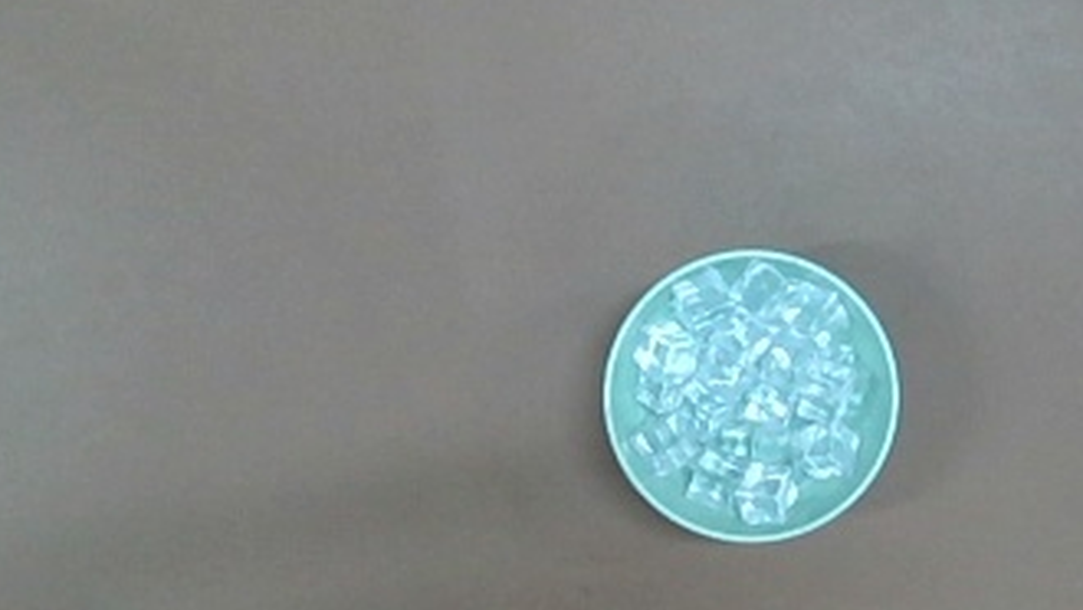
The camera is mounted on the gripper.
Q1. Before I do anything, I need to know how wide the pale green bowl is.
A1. Just about 13.6 centimeters.

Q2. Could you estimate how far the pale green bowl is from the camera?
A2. The depth is 59.5 centimeters.

